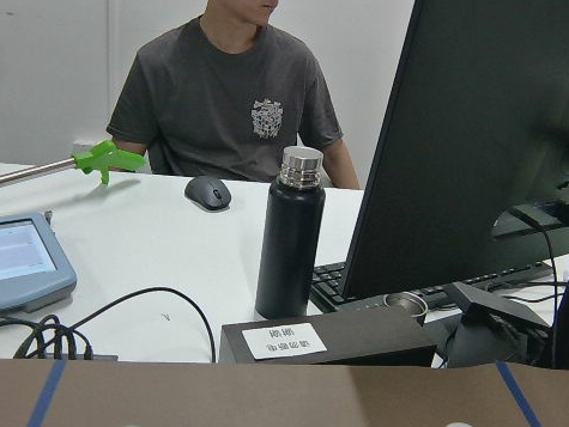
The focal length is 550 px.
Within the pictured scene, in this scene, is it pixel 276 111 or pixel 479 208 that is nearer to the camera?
pixel 479 208

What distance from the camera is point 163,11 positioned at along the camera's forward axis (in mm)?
2135

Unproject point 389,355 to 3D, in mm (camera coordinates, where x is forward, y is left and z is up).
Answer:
(589, -113, -153)

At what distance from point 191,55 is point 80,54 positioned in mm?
1053

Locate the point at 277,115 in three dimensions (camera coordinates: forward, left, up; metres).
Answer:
(1.378, 0.018, 0.243)

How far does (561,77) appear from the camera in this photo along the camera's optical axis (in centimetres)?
52.6

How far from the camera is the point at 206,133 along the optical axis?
1.350 metres

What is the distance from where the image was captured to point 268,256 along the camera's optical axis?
27.28 inches

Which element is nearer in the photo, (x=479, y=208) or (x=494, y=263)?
(x=479, y=208)

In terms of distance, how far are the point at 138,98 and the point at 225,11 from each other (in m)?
0.286

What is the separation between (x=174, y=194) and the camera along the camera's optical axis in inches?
41.36

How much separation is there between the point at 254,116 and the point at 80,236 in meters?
0.618

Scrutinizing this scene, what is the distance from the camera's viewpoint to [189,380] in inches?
18.13

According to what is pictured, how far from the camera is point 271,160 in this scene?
4.610 feet

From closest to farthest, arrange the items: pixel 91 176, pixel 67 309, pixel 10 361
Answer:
pixel 10 361, pixel 67 309, pixel 91 176

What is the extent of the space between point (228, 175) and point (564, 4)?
973 mm

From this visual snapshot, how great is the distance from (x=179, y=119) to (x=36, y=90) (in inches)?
44.91

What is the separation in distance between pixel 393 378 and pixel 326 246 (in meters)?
0.449

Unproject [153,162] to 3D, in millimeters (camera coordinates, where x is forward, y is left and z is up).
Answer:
(1441, 337, 133)

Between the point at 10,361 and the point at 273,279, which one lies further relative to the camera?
the point at 273,279

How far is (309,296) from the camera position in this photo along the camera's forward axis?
0.736 metres

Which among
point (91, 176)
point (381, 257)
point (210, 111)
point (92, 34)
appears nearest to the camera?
point (381, 257)

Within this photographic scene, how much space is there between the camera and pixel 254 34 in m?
1.323
